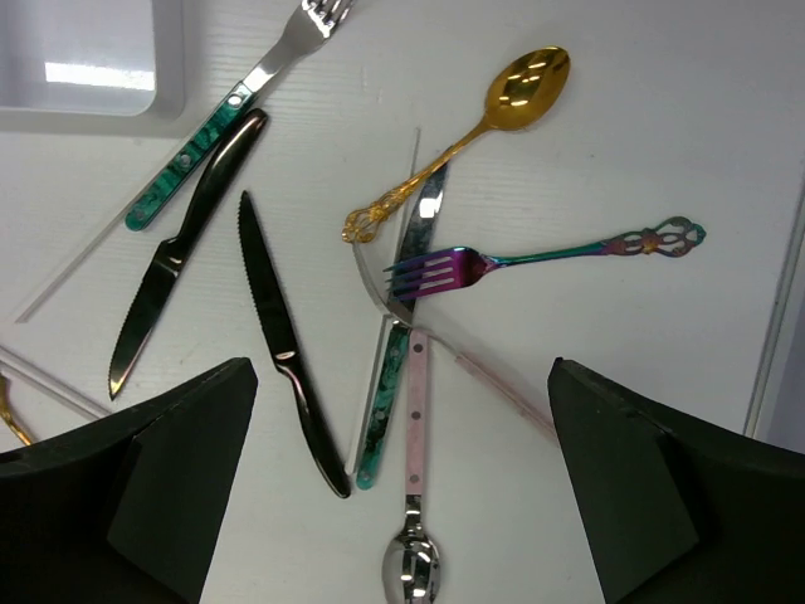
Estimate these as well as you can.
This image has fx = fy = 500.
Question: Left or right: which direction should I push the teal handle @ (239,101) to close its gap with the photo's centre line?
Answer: right

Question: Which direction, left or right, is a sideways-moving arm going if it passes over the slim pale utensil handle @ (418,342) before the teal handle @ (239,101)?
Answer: left

